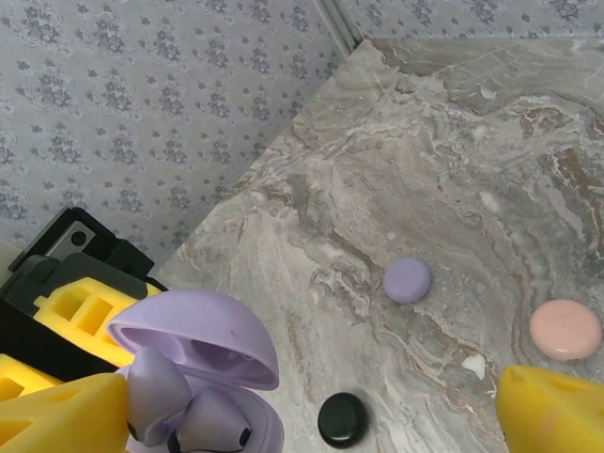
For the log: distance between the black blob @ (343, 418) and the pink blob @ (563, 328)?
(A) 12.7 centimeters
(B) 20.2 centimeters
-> (B) 20.2 centimeters
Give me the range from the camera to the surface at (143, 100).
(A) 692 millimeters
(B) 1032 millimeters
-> (A) 692 millimeters
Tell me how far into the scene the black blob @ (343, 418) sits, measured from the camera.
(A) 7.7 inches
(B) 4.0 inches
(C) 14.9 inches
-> (C) 14.9 inches
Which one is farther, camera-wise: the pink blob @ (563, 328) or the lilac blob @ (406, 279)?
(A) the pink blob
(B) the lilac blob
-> (B) the lilac blob
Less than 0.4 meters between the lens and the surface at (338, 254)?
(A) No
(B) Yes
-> (A) No
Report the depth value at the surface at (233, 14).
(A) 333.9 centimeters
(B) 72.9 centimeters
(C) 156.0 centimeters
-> (B) 72.9 centimeters
